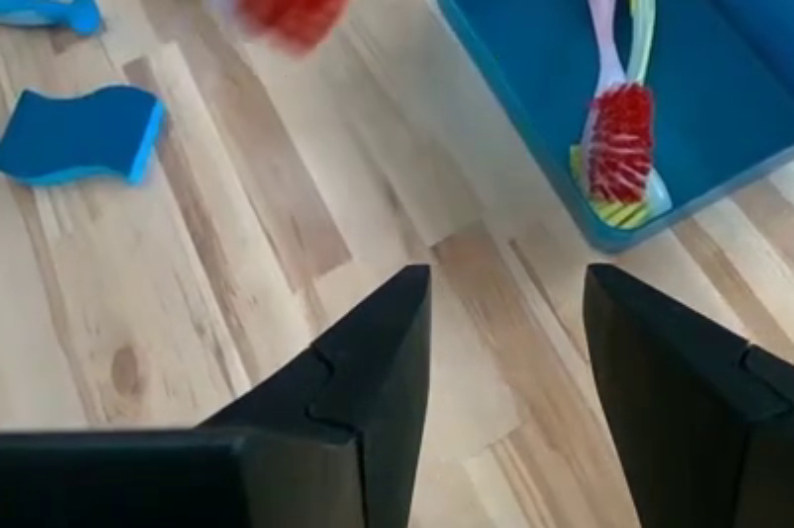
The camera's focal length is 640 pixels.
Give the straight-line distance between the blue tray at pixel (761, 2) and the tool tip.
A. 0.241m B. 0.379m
B.
